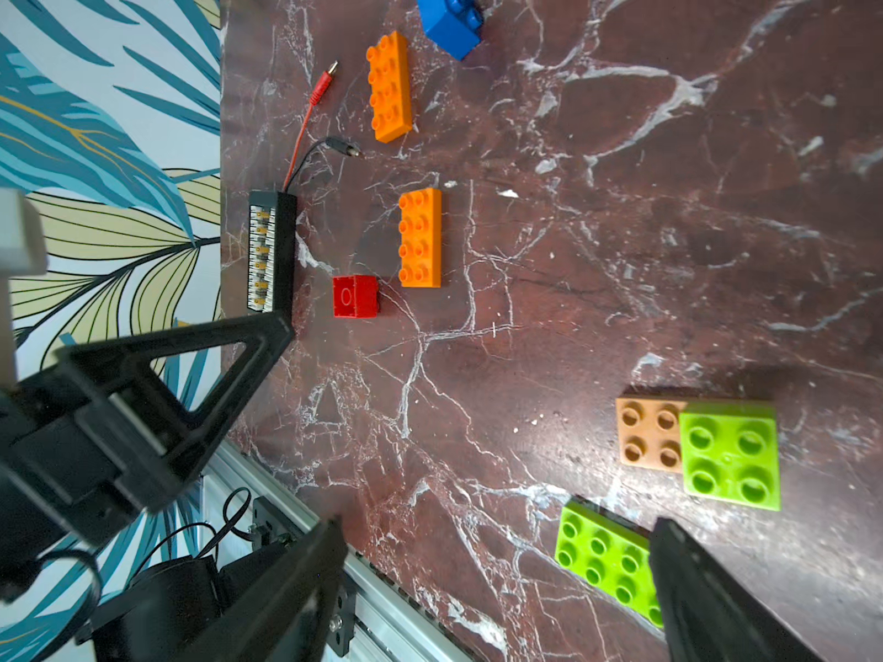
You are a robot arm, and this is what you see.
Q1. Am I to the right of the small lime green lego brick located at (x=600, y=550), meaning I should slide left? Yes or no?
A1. no

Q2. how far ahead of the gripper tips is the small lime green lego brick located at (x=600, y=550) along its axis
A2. 63 millimetres

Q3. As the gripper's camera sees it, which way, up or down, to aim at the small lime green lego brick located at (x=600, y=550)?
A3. down

